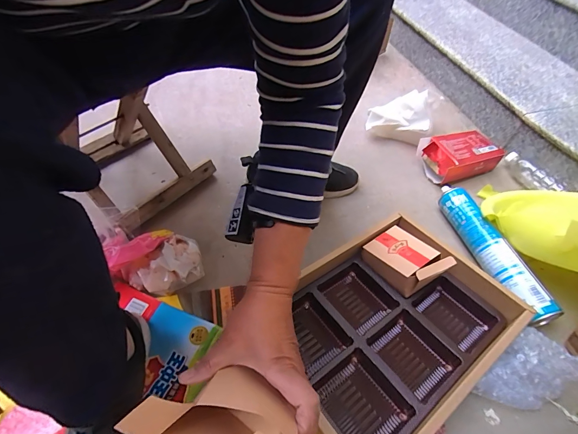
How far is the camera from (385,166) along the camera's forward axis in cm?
83.7

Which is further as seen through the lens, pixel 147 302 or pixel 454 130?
pixel 454 130

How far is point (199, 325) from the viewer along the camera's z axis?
54.4 centimetres

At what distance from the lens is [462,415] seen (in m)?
0.484

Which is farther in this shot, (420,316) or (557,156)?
(557,156)

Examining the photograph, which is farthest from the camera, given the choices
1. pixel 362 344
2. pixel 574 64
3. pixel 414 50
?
pixel 414 50

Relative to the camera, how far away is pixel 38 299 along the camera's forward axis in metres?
0.218

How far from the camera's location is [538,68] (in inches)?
37.86

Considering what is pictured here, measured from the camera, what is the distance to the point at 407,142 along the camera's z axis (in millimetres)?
860

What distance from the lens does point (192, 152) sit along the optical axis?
2.745 feet

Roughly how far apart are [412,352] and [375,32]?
0.488 meters

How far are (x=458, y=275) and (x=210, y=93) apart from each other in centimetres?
84.8

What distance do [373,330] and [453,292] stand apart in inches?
7.27

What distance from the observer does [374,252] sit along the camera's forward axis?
1.917 feet

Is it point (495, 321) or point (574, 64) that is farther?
point (574, 64)

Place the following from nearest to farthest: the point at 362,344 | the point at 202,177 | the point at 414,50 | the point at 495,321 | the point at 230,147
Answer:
the point at 362,344 < the point at 495,321 < the point at 202,177 < the point at 230,147 < the point at 414,50

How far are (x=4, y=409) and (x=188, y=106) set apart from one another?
2.576ft

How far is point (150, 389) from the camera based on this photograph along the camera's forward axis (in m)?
0.473

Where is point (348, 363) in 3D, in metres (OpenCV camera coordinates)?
(0.091, 0.225, 0.499)

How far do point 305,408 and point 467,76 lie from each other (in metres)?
1.051

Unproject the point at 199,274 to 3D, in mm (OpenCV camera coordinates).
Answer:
(-164, 105, 587)

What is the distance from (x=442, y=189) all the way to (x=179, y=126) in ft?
2.308

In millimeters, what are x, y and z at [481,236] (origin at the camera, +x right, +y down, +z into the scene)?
(383, 38, 645)
